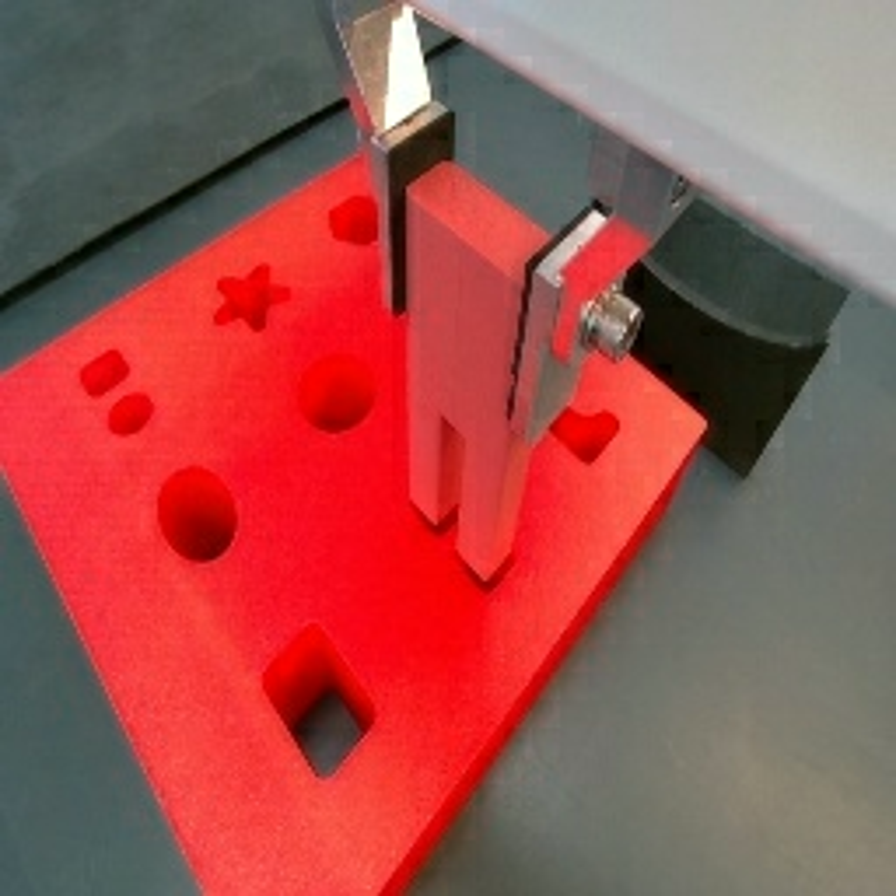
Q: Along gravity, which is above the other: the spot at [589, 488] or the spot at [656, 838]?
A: spot at [589, 488]
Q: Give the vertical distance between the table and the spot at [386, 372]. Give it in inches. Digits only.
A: 2.0
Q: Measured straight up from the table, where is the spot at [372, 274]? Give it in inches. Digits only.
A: 2.0
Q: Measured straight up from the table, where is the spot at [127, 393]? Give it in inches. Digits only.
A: 1.9
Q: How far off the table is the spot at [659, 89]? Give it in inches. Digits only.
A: 7.7
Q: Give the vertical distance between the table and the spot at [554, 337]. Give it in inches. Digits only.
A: 6.0
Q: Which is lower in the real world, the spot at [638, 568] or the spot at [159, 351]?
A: spot at [638, 568]
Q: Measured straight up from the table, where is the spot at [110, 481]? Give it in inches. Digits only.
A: 1.9
